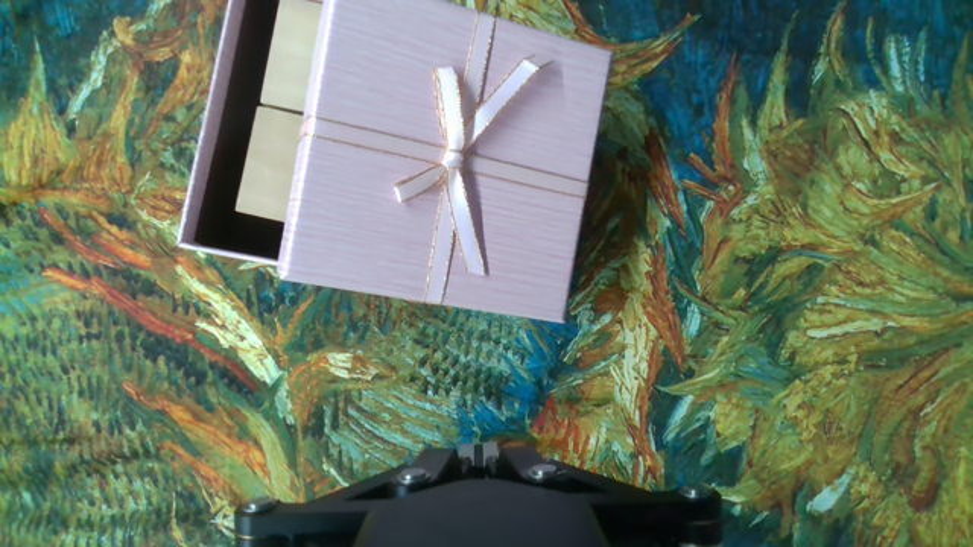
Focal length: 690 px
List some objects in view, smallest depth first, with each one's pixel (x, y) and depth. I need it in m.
pink gift box lid: [376, 61]; 0.333 m
cream rectangular block: [268, 177]; 0.367 m
cream rectangular block: [288, 73]; 0.368 m

